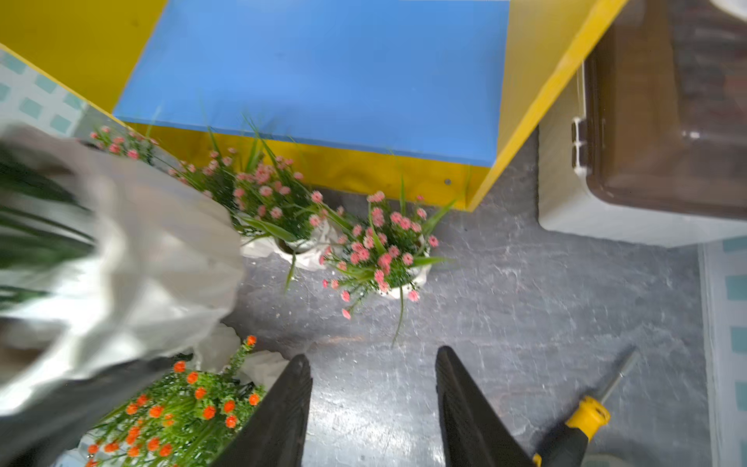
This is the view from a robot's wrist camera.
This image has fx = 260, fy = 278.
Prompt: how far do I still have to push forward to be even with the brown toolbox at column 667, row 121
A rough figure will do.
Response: 13 centimetres

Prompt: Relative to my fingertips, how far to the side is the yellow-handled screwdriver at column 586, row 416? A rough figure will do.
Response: right 24 centimetres

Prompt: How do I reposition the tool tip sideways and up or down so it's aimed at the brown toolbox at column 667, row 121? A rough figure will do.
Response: right 21 centimetres / up 7 centimetres

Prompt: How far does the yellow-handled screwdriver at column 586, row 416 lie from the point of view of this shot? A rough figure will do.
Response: 29 centimetres

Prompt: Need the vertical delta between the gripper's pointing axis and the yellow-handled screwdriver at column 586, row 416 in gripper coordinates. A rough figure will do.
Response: down 22 centimetres

